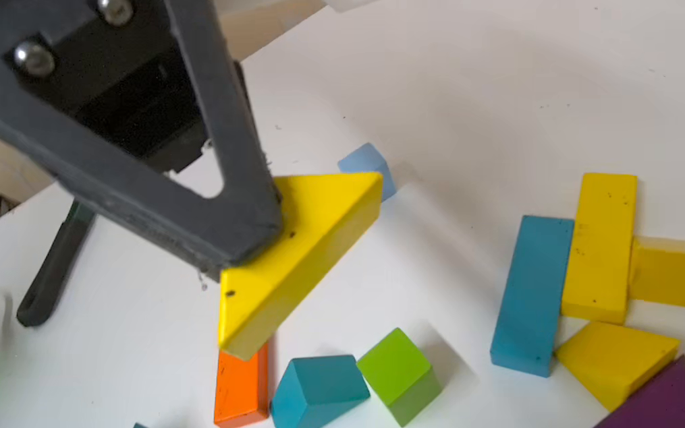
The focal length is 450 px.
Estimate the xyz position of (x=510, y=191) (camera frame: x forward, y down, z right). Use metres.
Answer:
(0.310, -0.013, 0.115)

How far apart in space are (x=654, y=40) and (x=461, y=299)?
25.8 cm

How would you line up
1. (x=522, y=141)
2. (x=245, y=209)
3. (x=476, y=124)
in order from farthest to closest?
(x=476, y=124)
(x=522, y=141)
(x=245, y=209)

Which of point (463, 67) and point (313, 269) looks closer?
point (313, 269)

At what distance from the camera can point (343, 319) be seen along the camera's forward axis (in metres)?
0.290

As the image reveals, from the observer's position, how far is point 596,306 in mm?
229

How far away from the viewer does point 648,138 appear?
0.300 m

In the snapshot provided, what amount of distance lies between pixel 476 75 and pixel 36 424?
0.430 m

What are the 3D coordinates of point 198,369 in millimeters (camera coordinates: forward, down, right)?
(303, 100, -97)

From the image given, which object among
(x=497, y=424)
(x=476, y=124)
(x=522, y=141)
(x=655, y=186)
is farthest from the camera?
(x=476, y=124)

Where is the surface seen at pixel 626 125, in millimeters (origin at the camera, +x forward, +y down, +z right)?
(313, -55, 195)

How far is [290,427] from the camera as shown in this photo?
243mm

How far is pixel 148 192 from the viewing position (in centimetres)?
10.5

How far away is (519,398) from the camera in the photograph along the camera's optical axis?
0.735 ft

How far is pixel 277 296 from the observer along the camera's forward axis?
108 millimetres

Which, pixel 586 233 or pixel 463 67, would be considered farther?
pixel 463 67

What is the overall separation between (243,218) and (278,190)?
1.3cm

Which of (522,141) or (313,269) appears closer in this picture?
(313,269)

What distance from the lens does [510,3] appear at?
46.0 cm

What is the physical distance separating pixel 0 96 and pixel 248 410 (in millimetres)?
202

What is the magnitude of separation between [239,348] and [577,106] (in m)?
0.323

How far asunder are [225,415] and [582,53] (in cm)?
36.9

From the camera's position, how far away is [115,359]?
33.3cm
